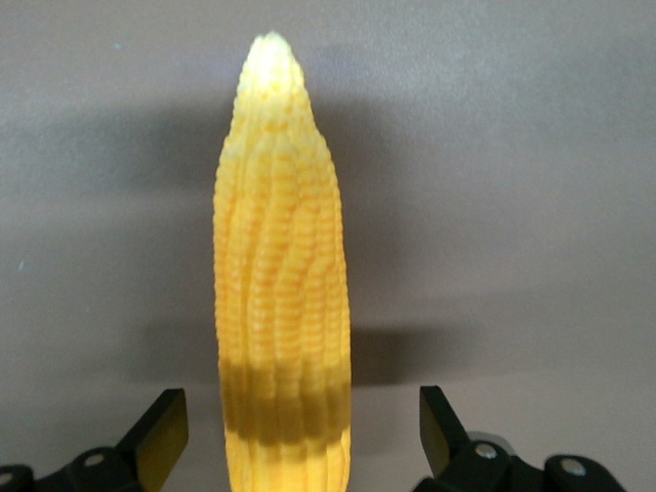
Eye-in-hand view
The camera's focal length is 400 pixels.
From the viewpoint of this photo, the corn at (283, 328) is 13.0 centimetres away.
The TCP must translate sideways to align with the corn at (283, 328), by 0.5 centimetres to the left.
